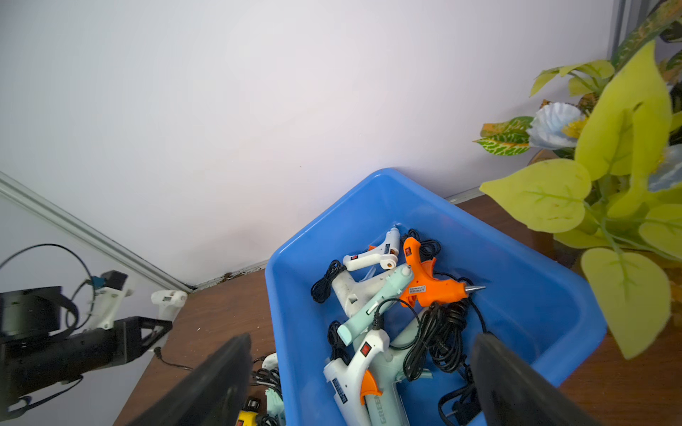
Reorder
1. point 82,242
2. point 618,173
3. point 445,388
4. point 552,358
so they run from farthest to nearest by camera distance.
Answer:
point 82,242, point 552,358, point 618,173, point 445,388

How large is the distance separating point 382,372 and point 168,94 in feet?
1.75

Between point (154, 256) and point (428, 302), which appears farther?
point (154, 256)

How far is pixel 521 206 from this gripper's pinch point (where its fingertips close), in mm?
135

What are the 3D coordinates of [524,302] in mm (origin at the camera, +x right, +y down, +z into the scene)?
(202, 97, 279)

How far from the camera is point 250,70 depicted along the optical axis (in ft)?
1.24

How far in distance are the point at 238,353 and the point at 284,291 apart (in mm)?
375

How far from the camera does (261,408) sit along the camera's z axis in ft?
1.37

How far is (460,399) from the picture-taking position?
6.5 cm

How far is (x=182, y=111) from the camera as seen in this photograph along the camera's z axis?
1.402 ft

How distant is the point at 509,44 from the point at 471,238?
0.26 metres

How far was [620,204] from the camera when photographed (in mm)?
145

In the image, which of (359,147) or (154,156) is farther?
(154,156)

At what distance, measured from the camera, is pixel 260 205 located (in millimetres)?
558

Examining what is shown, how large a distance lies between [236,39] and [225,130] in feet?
0.49

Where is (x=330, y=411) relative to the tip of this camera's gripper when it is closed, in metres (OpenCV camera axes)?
(-0.026, 0.177, 0.200)

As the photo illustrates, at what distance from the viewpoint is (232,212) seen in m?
0.58

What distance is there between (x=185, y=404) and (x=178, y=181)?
1.956 feet

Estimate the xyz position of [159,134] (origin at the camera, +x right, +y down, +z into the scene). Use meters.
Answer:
(-0.371, -0.143, 0.460)

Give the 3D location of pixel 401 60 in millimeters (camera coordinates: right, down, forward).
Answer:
(75, -213, 356)

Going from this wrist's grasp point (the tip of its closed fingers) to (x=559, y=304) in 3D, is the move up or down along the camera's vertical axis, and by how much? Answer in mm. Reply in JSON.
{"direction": "down", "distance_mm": 31}

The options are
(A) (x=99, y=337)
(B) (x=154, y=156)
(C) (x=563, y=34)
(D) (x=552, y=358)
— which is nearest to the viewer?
(D) (x=552, y=358)

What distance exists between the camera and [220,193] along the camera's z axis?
21.48 inches

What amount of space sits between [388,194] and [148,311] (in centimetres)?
82.5

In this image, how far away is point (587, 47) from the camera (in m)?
0.33

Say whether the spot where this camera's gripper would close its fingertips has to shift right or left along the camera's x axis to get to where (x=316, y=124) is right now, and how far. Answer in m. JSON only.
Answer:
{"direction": "left", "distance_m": 0.062}

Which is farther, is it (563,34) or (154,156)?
(154,156)
